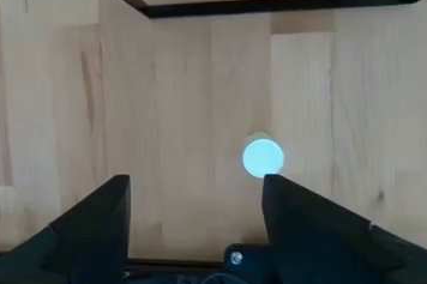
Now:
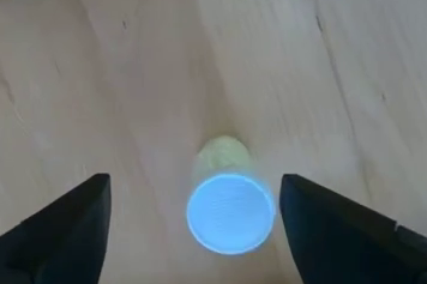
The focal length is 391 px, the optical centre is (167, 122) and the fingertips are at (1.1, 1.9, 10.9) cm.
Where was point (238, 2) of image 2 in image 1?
[291, 66]
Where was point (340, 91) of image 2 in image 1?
[331, 127]
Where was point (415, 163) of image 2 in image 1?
[361, 178]
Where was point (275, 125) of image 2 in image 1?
[292, 134]
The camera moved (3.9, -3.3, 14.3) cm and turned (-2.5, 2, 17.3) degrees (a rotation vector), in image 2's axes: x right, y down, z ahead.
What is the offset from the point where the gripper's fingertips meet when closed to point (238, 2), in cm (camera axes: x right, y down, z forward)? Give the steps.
In image 1: (291, 66)
Lens distortion: small, but the shift is too small to rely on once the turn is undone
Depth by eye ~ 16.3 cm
Right of the camera = (x - centre x) * depth / focal length = (238 - 167) * 16.3 / 391 = 3.0 cm
Down from the camera = (y - centre y) * depth / focal length = (2 - 122) * 16.3 / 391 = -5.0 cm
From the fingertips = (right, down, depth) - fingertips = (3.0, -5.0, 16.3) - (1.1, 1.9, 10.9) = (1.9, -6.9, 5.4) cm
If I closed now, would that point be between the fingertips? no
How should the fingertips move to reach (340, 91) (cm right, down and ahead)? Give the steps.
In image 1: (331, 127)
Lens distortion: small, but the shift is too small to rely on once the turn is undone
Depth by eye ~ 16.6 cm
Right of the camera = (x - centre x) * depth / focal length = (340 - 167) * 16.6 / 391 = 7.3 cm
Down from the camera = (y - centre y) * depth / focal length = (91 - 122) * 16.6 / 391 = -1.3 cm
From the fingertips = (right, down, depth) - fingertips = (7.3, -1.3, 16.6) - (1.1, 1.9, 10.9) = (6.2, -3.2, 5.7) cm
If I closed now, would that point be between the fingertips? no
